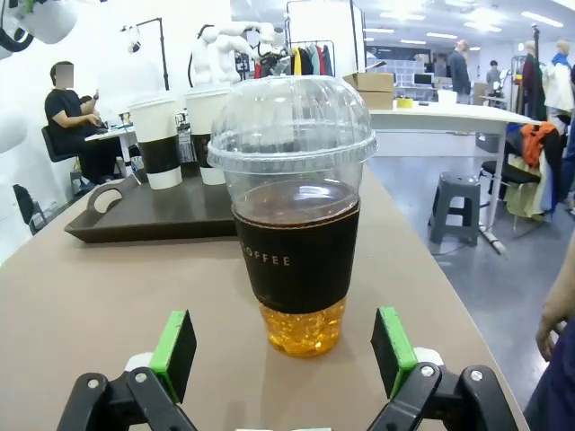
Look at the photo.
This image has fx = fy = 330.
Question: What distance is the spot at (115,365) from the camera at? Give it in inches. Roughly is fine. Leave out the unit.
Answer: 8

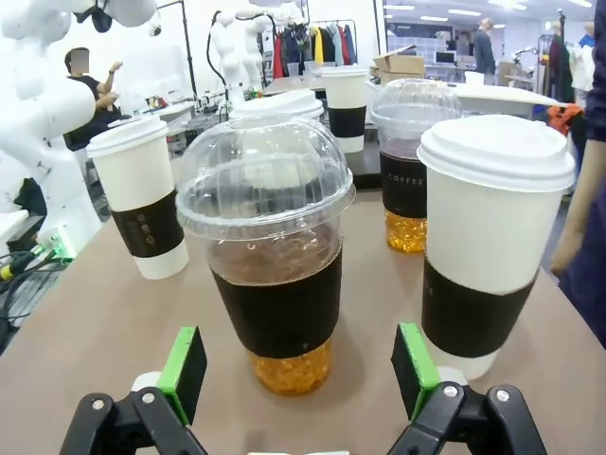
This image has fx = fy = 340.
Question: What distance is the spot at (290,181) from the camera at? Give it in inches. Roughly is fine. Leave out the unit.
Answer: 6

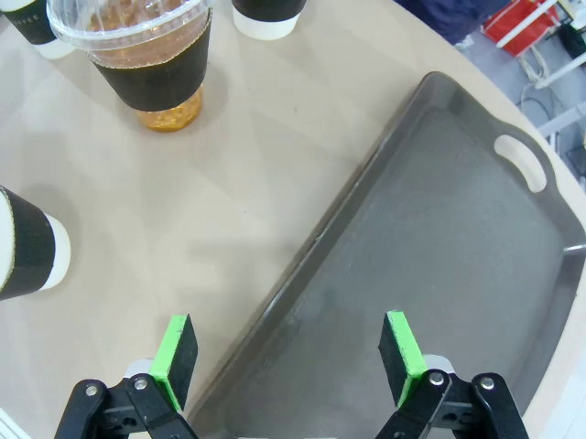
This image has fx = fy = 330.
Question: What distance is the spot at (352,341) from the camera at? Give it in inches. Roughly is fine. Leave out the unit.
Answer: 10

